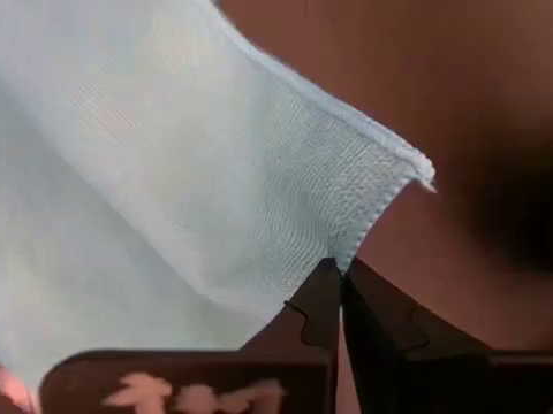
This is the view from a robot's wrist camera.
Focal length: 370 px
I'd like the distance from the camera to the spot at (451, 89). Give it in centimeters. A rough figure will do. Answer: About 19 centimeters.
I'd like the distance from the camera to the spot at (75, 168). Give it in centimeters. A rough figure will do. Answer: About 18 centimeters.
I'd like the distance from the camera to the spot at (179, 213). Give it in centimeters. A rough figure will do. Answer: About 18 centimeters.
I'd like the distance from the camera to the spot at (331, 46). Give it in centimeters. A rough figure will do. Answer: About 19 centimeters.
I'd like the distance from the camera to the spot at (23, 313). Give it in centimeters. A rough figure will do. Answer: About 18 centimeters.
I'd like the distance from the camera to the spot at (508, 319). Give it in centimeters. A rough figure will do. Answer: About 21 centimeters.
